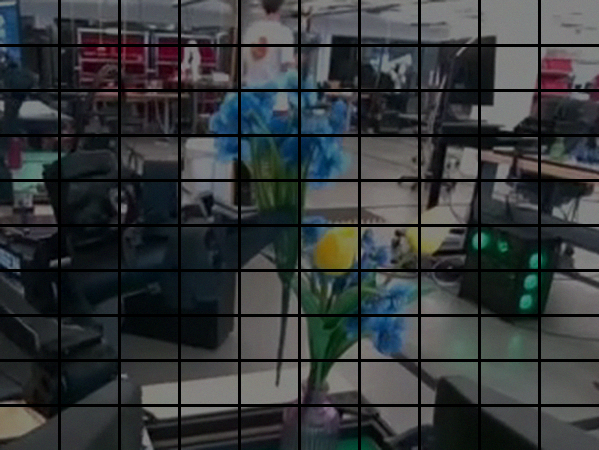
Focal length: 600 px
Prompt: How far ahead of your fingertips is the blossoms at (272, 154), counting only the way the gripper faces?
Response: ~408 mm

